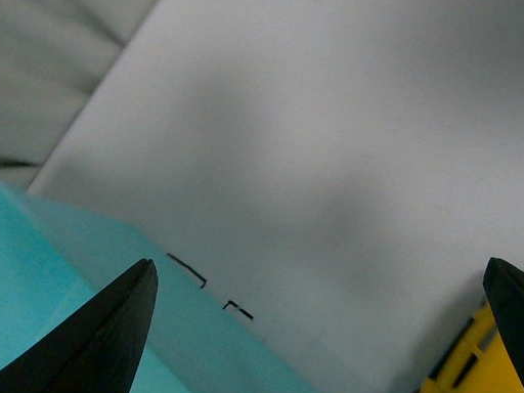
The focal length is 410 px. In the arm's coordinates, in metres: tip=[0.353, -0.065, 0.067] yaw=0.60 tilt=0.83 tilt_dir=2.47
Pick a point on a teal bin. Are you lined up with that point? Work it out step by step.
Teal bin: at (12, 273)
Where the gripper would land if lowered vertically: (365, 275)
Offset right in the image ≈ -0.189 m
Offset up in the image ≈ -0.004 m
Image right, in the arm's axes = (cos(yaw), sin(yaw)) = (cos(0.60), sin(0.60)) = (0.825, 0.565)
Image up, in the arm's axes = (-sin(yaw), cos(yaw)) = (-0.565, 0.825)
Move = offset right × image right + offset up × image up = -0.189 × (0.825, 0.565) + (-0.004) × (-0.565, 0.825) = (-0.154, -0.110) m
Goal = tip + move = (0.353, -0.065) + (-0.154, -0.110) = (0.199, -0.175) m
Distance to move = √((-0.154)² + (-0.110)²) = 0.189 m
Lined up (within 0.02 m)? 0.189 ≥ 0.02, so no
